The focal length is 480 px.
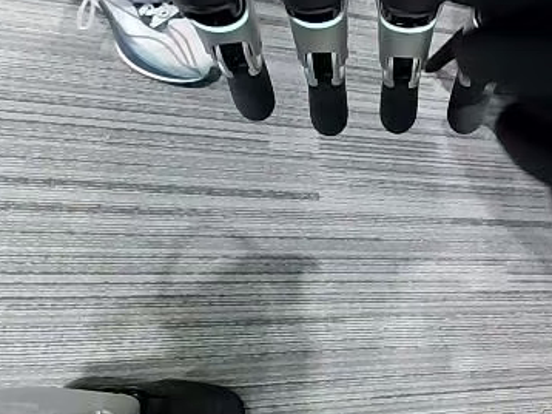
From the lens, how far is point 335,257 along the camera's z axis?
0.63m

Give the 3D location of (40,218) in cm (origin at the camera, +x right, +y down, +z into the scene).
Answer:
(-26.0, 1.4, 60.0)

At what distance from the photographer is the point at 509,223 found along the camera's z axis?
26.80 inches

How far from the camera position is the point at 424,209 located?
66.6 cm

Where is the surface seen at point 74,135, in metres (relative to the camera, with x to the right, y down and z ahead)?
(-0.236, -0.085, 0.634)

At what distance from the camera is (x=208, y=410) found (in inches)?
20.82

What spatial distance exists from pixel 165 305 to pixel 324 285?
190 millimetres

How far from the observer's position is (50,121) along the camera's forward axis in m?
0.64

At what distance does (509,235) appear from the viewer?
2.210 ft

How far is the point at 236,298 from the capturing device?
0.60 m

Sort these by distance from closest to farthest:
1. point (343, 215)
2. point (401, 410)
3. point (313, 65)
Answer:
point (313, 65) → point (401, 410) → point (343, 215)

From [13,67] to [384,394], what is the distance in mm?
604

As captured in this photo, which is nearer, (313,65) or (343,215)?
(313,65)

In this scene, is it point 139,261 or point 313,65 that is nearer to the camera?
point 313,65

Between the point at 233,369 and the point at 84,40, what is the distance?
17.95 inches

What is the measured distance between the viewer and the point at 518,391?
1.972ft

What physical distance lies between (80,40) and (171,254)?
302 millimetres

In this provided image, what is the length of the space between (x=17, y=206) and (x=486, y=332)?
23.52 inches

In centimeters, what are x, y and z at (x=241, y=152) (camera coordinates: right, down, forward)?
(-4.3, -7.2, 65.5)

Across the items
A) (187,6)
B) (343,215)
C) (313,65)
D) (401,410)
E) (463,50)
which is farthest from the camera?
(343,215)

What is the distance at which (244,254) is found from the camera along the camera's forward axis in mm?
615

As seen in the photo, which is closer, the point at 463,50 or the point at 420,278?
the point at 463,50

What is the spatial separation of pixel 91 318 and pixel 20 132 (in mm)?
237
